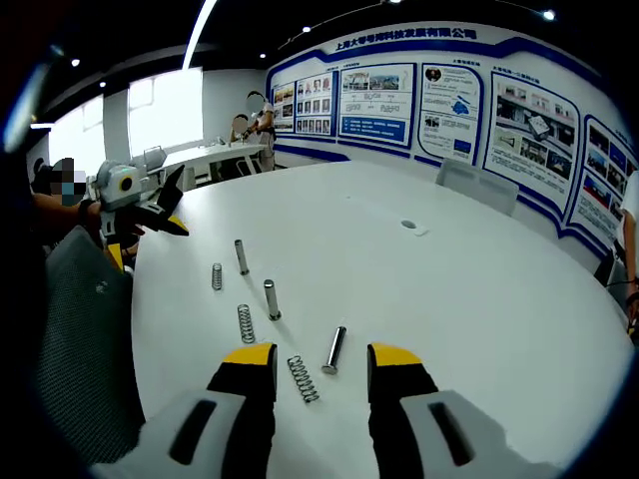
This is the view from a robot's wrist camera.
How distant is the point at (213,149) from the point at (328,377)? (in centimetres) Somewhere around 291.0 cm.
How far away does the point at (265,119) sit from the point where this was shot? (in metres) I'd estimate 2.234 m.
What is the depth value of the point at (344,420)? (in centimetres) 14.5 cm, roughly.
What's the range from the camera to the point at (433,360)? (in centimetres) 19.6 cm from the camera.
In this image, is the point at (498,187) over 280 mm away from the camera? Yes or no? Yes
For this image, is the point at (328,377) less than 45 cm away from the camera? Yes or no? Yes
